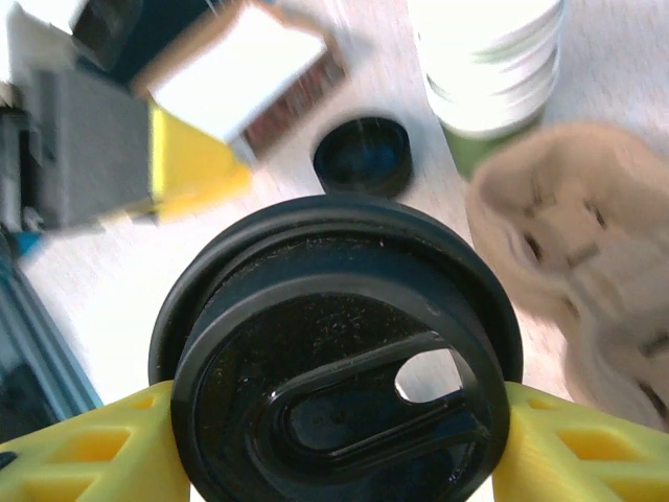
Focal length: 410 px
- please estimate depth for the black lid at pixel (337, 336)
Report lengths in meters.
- Roughly 0.086 meters.
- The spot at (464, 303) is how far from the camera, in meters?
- Roughly 0.090 meters.
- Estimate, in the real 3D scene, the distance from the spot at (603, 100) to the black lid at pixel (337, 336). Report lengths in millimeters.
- Roughly 403 millimeters.
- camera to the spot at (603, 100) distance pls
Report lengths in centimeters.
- Roughly 36.7 centimeters.
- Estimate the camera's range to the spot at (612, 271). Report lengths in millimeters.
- Roughly 212 millimeters.
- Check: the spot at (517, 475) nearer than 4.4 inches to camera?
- Yes.
